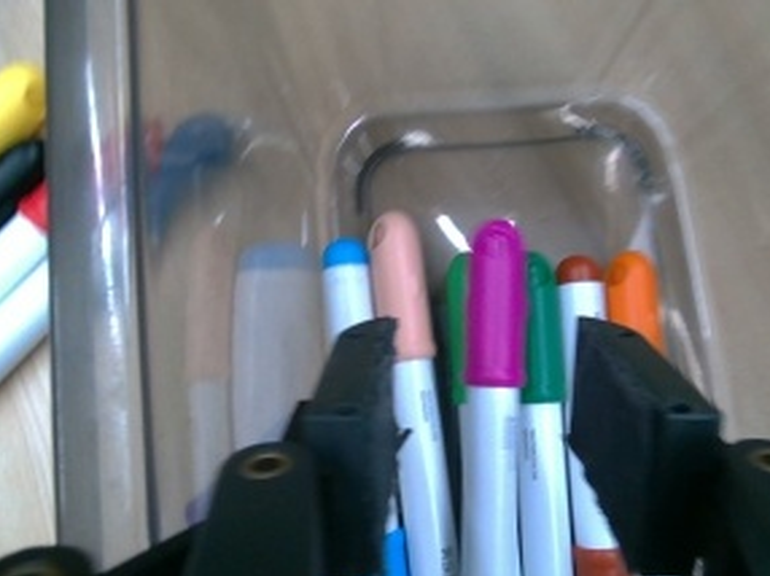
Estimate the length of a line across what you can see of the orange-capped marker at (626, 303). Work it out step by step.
True span ≈ 1.6 cm
Endpoints: (606, 306), (660, 300)
Apparent span = sqrt((660 - 606)^2 + (306 - 300)^2) = 54 px
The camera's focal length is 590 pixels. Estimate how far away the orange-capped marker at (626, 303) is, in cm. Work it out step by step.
Distance = focal length * true span / apparent span = 590 * 1.6 / 54 = 17.5 cm
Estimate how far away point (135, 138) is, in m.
0.07
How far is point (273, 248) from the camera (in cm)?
19.6
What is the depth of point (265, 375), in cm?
19.0
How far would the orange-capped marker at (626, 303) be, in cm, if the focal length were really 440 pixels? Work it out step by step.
Distance = focal length * true span / apparent span = 440 * 1.6 / 54 = 13.0 cm
